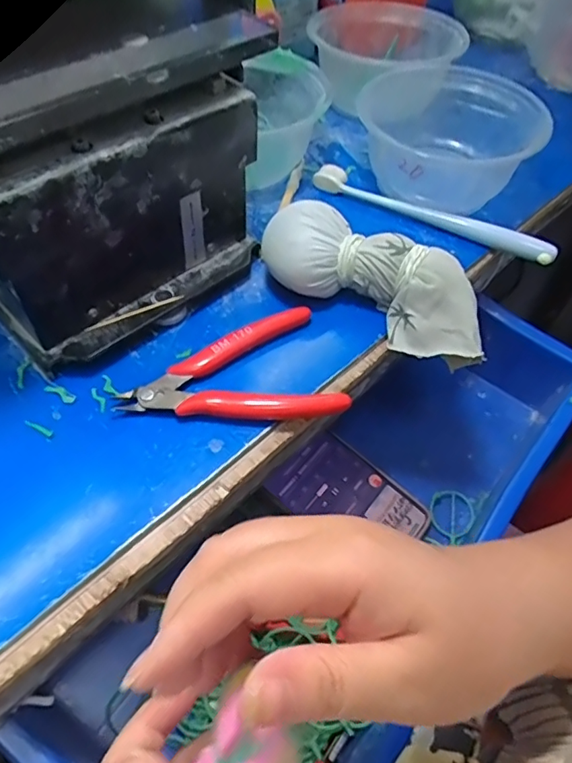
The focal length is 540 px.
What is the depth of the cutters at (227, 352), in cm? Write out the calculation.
Edge pixels: (115, 397), (308, 320)
True span across the view ≈ 11.9 cm
Apparent span = √((308 - 115)² + (397 - 320)²) = 208 px
Distance = focal length · true span / apparent span = 540 · 11.9 / 208 = 30.9 cm
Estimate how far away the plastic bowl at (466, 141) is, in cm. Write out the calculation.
Edge pixels: (360, 120), (553, 121)
True span across the view ≈ 15.1 cm
Apparent span = √((553 - 360)² + (121 - 120)²) = 193 px
Distance = focal length · true span / apparent span = 540 · 15.1 / 193 = 42.2 cm
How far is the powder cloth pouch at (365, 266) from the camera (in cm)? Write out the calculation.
Edge pixels: (262, 237), (479, 324)
True span across the view ≈ 14.3 cm
Apparent span = √((479 - 262)² + (324 - 237)²) = 234 px
Distance = focal length · true span / apparent span = 540 · 14.3 / 234 = 33.0 cm
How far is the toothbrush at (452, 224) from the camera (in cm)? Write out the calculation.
Edge pixels: (314, 173), (557, 256)
True span across the view ≈ 19.0 cm
Apparent span = √((557 - 314)² + (256 - 173)²) = 257 px
Distance = focal length · true span / apparent span = 540 · 19.0 / 257 = 39.9 cm
